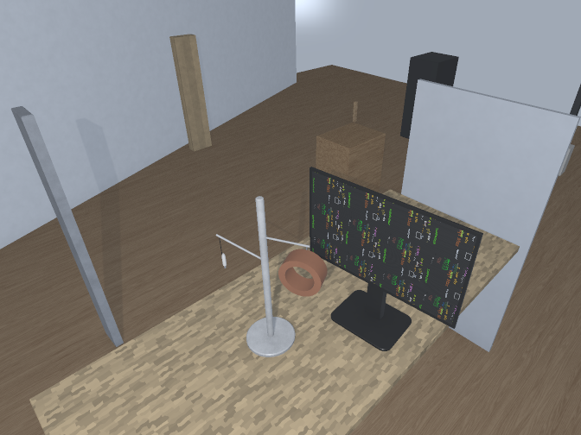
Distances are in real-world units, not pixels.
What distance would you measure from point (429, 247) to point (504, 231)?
3.109 feet

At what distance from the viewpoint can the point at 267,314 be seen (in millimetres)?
1161

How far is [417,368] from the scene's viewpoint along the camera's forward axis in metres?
1.986

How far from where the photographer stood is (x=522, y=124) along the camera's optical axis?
148.5 cm

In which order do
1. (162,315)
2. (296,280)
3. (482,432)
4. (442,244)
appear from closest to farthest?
(442,244), (296,280), (482,432), (162,315)

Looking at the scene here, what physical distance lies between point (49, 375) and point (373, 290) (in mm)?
1752

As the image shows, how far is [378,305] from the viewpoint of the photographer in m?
1.225

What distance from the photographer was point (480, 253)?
1.523m

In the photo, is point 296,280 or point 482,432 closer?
point 296,280

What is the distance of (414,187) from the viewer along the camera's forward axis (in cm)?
199.6

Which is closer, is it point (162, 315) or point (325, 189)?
point (325, 189)

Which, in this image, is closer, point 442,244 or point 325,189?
point 442,244

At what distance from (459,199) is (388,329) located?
0.887m

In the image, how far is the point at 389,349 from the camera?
116.4 cm

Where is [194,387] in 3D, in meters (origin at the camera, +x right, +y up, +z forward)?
(-0.256, -0.457, 1.104)

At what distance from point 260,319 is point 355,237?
0.403 m

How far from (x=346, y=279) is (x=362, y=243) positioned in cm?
32.3

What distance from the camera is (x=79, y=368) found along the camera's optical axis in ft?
6.874

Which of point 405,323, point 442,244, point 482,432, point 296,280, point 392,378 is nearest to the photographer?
point 442,244

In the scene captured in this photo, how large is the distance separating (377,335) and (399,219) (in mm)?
403

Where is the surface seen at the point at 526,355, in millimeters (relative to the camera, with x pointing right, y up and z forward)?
(1244, -726, 2018)

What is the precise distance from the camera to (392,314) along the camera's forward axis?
1270 millimetres

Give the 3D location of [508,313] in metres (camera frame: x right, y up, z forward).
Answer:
(1.279, -0.565, 2.256)
